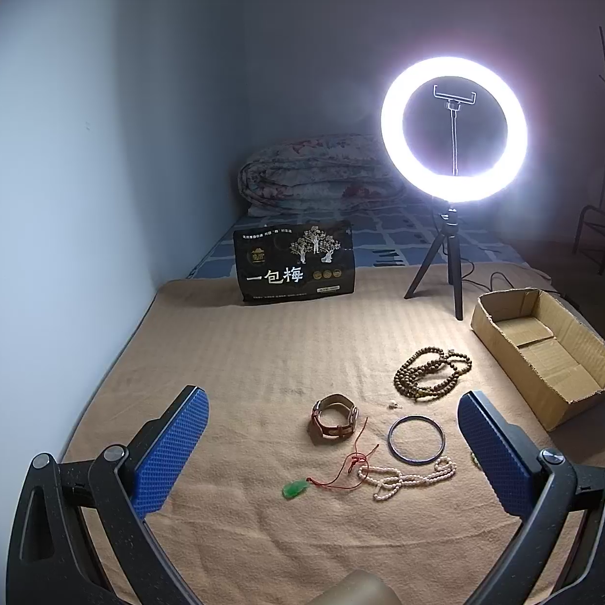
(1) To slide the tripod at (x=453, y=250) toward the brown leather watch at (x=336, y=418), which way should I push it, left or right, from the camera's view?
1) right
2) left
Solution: 2) left
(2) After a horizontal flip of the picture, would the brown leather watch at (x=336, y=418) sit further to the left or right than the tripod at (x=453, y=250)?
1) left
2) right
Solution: 2) right
